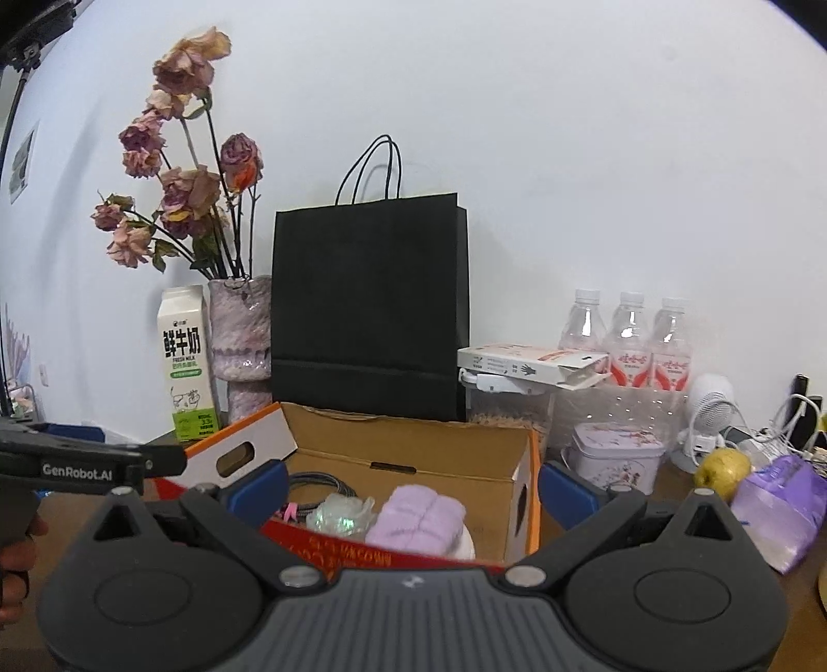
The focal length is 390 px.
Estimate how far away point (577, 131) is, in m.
0.421
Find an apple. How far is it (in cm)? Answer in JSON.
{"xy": [724, 468], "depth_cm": 30.5}
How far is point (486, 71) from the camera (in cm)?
42.9
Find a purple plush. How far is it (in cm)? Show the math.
Location: (417, 521)
Edges: (380, 511), (462, 530)
Apparent size = √((462 - 380)² + (530 - 511)²) = 84 px
Real size ≈ 6.0 cm
Distance from the camera = focal length · real size / apparent size = 390 · 6.0 / 84 = 27.9 cm
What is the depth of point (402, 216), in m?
0.408
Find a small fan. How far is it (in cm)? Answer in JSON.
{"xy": [710, 405], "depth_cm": 38.5}
